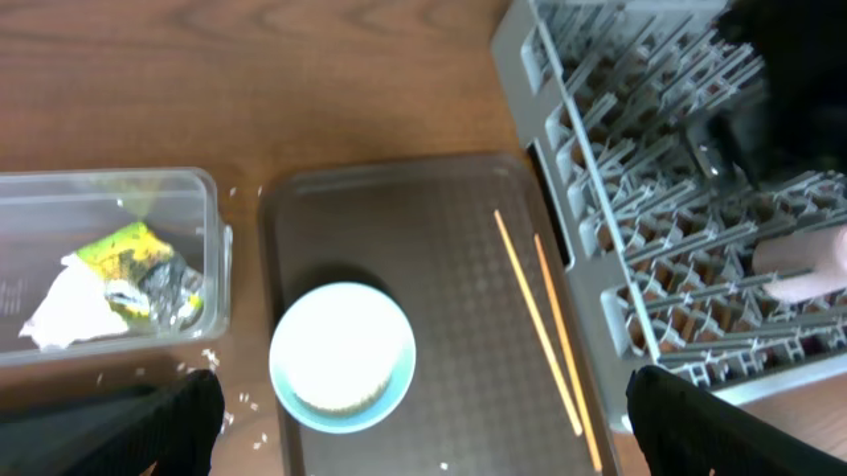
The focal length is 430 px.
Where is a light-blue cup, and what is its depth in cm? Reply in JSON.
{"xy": [339, 291], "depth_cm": 37.5}
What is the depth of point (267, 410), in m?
0.377
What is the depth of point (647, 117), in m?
0.549
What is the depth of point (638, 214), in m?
0.495
